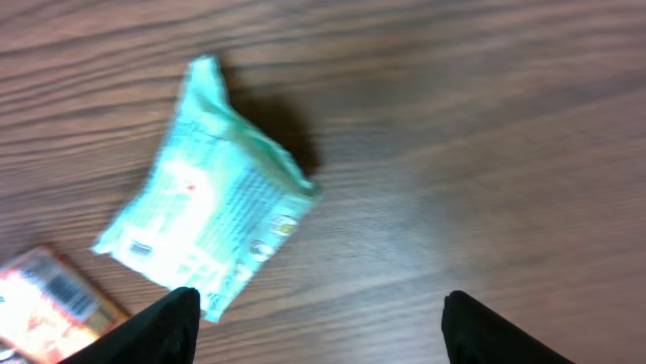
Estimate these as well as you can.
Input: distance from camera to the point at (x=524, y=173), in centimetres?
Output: ~16.2 centimetres
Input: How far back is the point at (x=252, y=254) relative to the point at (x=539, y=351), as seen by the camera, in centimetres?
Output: ~9.8 centimetres
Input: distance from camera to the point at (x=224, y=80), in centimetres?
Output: ~15.3 centimetres
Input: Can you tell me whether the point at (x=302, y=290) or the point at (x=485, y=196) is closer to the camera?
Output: the point at (x=485, y=196)
